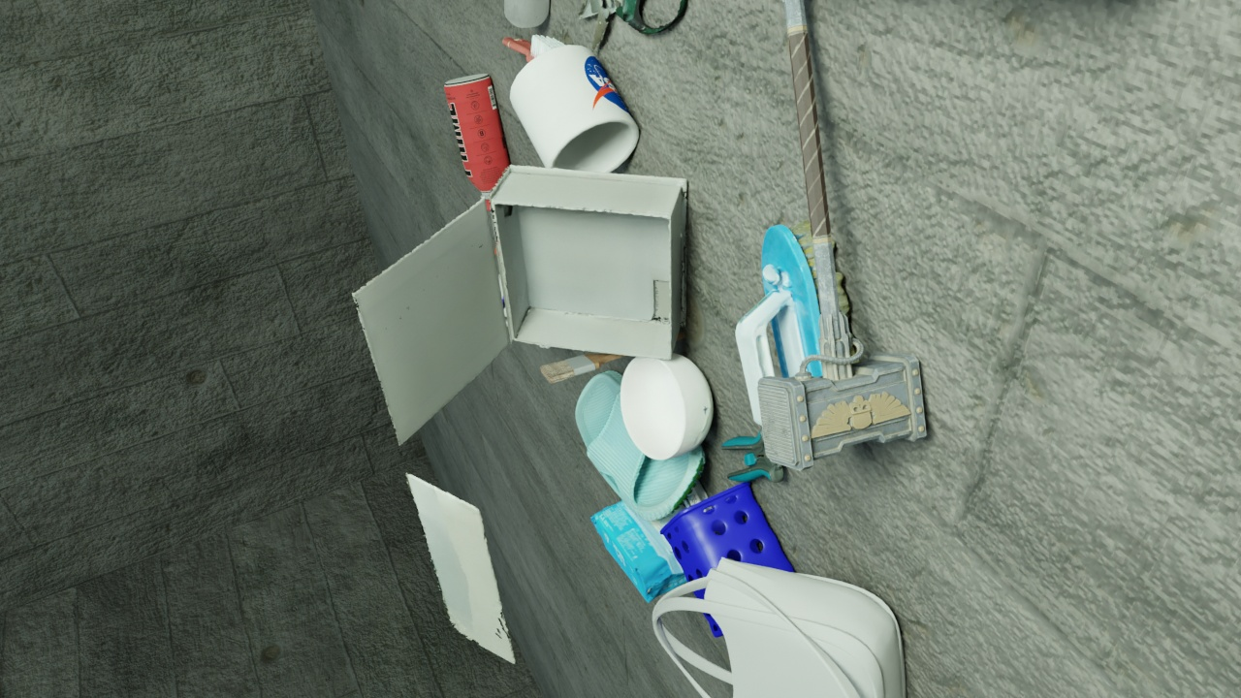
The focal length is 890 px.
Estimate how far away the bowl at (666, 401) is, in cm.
87.0
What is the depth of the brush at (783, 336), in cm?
61.3
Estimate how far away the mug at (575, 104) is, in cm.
83.9
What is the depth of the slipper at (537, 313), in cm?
118.8
